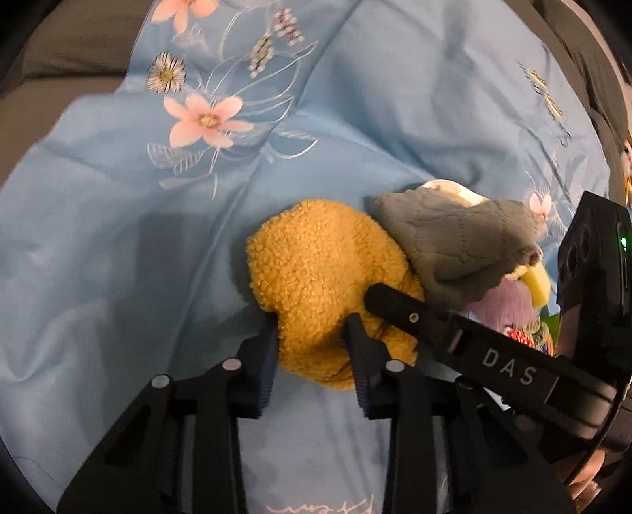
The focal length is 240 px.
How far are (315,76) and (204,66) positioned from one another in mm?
134

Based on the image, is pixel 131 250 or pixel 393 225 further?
pixel 393 225

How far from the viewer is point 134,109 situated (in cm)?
15.6

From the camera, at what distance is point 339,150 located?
240 mm

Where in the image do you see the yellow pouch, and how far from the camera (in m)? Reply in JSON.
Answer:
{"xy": [316, 277], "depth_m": 0.120}

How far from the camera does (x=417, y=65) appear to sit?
0.187 m

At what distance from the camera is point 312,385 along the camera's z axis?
4.66 inches

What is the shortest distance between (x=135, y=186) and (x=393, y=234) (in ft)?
0.627

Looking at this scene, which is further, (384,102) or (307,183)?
(384,102)

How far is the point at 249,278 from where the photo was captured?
0.132m

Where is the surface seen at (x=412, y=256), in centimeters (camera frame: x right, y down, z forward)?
(6.4, -0.2, 15.4)

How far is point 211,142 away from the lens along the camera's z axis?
0.199 metres

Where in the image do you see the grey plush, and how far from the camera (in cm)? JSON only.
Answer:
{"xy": [454, 241], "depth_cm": 14.2}

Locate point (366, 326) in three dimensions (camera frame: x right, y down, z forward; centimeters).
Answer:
(2.7, 3.7, 12.7)

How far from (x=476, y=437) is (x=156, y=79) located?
14.97 inches

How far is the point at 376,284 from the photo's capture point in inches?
5.25

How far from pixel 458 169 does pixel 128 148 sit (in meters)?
0.369

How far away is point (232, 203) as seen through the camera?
0.149 m

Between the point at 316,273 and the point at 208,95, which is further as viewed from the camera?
the point at 208,95
